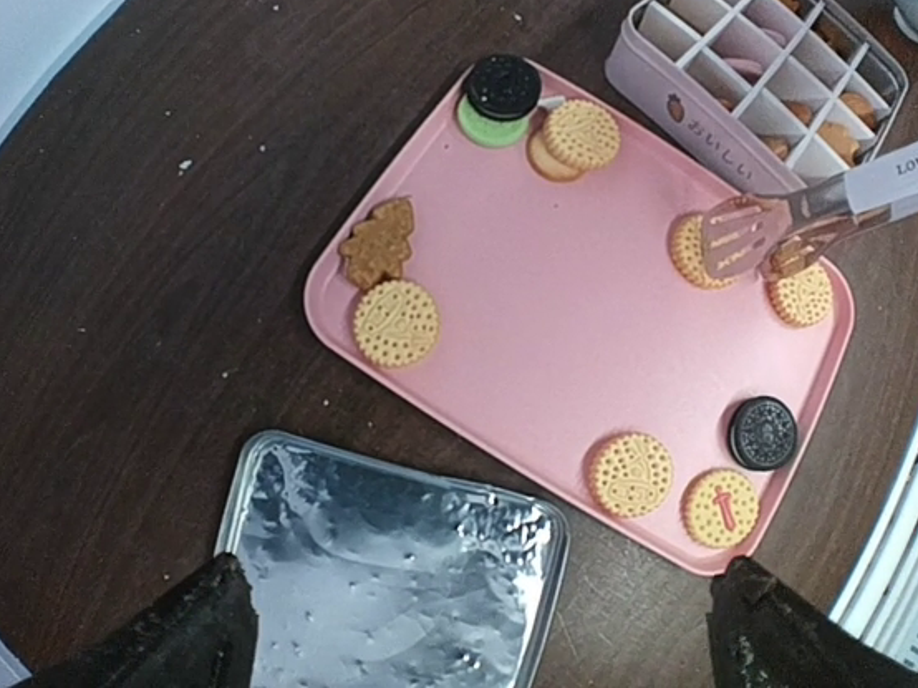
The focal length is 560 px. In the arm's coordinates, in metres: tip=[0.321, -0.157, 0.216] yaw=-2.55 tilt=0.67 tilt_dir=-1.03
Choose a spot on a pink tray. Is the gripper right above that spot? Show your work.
Pink tray: pixel (579, 340)
Where the gripper would land: (466, 494)
Gap right in the picture ≈ 0.063 m
Gap up in the picture ≈ 0.085 m
Picture right, in the arm's axes = (cos(yaw), sin(yaw)) = (cos(-2.55), sin(-2.55)) = (-0.830, -0.558)
Picture up, in the arm's axes = (-sin(yaw), cos(yaw)) = (0.558, -0.830)
Move = gap right · picture right + gap up · picture up = 0.063 · (-0.830, -0.558) + 0.085 · (0.558, -0.830) = (-0.005, -0.106) m
Goal = tip + move = (0.321, -0.157) + (-0.005, -0.106) = (0.316, -0.263) m
Distance to move = √((-0.005)² + (-0.106)²) = 0.106 m
Lined up (within 0.02 m)? 0.106 ≥ 0.02, so no
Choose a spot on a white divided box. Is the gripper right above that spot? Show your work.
White divided box: pixel (739, 73)
Where the gripper would land: (466, 494)
Gap right in the picture ≈ 0.176 m
Gap up in the picture ≈ 0.257 m
Picture right, in the arm's axes = (cos(yaw), sin(yaw)) = (cos(-2.55), sin(-2.55)) = (-0.830, -0.558)
Picture up, in the arm's axes = (-sin(yaw), cos(yaw)) = (0.558, -0.830)
Move = gap right · picture right + gap up · picture up = 0.176 · (-0.830, -0.558) + 0.257 · (0.558, -0.830) = (-0.003, -0.312) m
Goal = tip + move = (0.321, -0.157) + (-0.003, -0.312) = (0.318, -0.469) m
Distance to move = √((-0.003)² + (-0.312)²) = 0.312 m
Lined up (within 0.02 m)? 0.312 ≥ 0.02, so no
